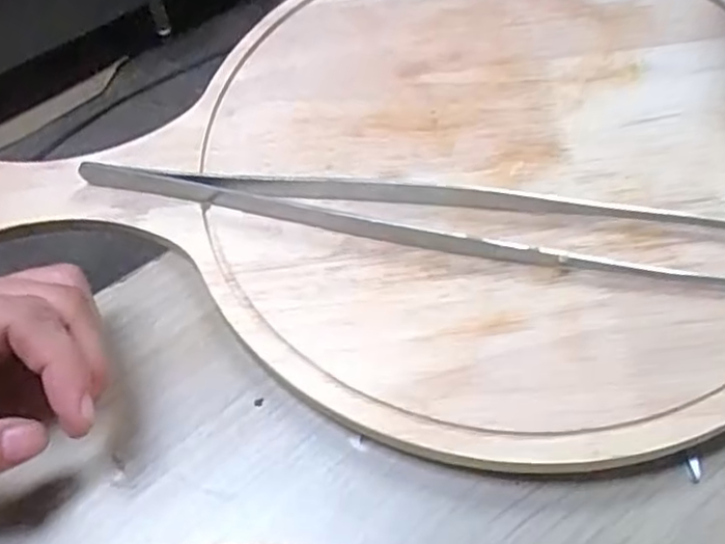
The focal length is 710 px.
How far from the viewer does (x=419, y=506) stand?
254 millimetres

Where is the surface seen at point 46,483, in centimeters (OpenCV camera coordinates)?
(-11.6, 7.8, 26.3)

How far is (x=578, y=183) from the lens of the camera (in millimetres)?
308

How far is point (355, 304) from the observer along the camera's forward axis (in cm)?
28.5

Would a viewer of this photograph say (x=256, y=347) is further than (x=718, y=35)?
No

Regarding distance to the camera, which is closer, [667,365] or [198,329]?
[667,365]

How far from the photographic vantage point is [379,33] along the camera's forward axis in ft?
1.210

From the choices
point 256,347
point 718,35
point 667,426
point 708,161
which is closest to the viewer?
point 667,426

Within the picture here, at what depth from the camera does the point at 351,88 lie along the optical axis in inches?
13.75

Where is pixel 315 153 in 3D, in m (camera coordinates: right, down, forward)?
(-0.022, -0.055, 0.331)

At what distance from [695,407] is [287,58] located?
250 millimetres

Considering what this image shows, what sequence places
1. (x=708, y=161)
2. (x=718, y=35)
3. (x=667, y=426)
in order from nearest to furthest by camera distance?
(x=667, y=426)
(x=708, y=161)
(x=718, y=35)

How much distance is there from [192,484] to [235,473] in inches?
0.63

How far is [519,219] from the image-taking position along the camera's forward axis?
30.0 centimetres

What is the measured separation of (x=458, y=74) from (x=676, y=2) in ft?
0.428

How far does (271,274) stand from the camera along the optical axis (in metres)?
0.296

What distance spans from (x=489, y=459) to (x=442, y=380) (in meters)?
0.033

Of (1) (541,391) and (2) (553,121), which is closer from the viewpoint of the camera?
(1) (541,391)

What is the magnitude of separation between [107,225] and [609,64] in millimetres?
250

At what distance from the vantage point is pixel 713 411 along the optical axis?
0.250 metres

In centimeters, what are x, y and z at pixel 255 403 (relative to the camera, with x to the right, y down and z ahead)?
(-4.1, 5.1, 27.6)

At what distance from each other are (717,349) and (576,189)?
0.087 meters

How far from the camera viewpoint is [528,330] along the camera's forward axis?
0.895ft
